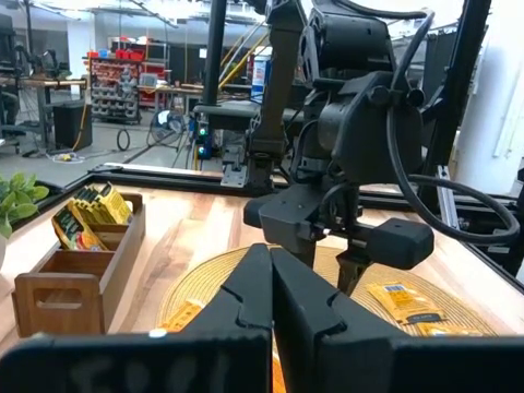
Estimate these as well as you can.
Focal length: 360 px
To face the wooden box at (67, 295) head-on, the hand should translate 0.170 m left and 0.136 m down.
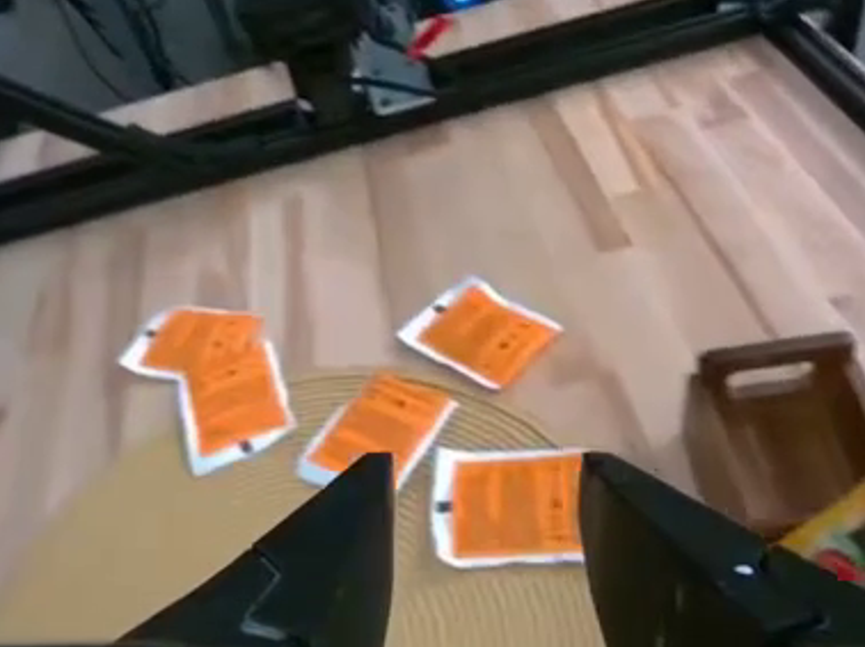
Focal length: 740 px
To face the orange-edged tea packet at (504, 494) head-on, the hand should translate 0.028 m right and 0.143 m down.
